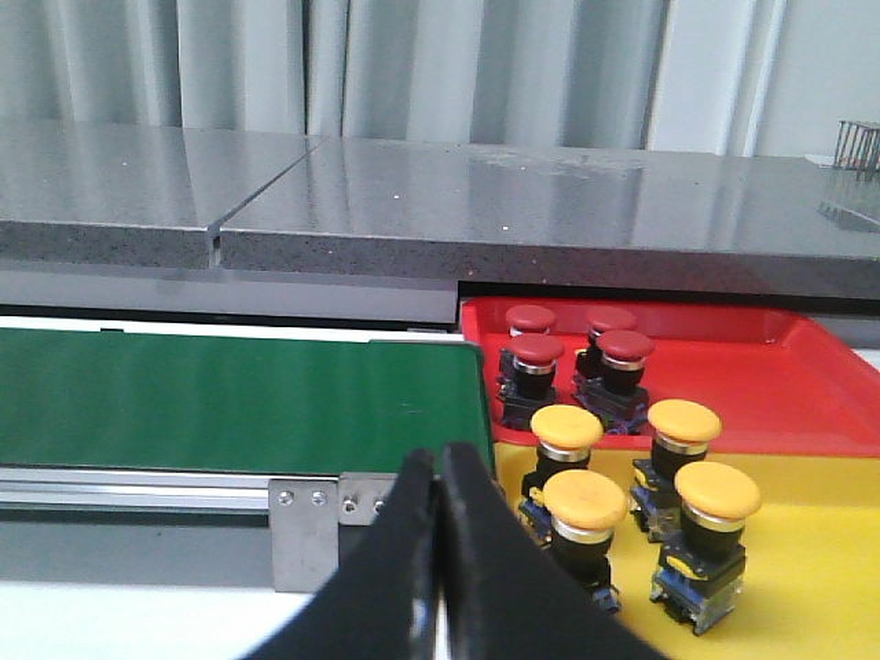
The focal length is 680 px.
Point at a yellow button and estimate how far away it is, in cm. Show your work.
Location: (582, 498)
Endpoints: (543, 492), (625, 506)
Apparent span = sqrt((625 - 543)^2 + (506 - 492)^2) = 83 px
Real span ≈ 3.7 cm
Depth = focal length * real span / apparent span = 680 * 3.7 / 83 = 30.3 cm
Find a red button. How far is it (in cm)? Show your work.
Location: (622, 344)
Endpoints: (598, 345), (653, 345)
Apparent span = 653 - 598 = 55 px
Real span ≈ 3.6 cm
Depth = focal length * real span / apparent span = 680 * 3.6 / 55 = 44.5 cm
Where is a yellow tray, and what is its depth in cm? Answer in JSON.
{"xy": [807, 604], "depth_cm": 35.2}
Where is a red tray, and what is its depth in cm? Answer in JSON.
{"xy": [787, 385], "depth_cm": 57.1}
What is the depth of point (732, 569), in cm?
32.6
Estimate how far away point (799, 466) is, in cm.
42.3
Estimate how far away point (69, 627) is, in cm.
32.2
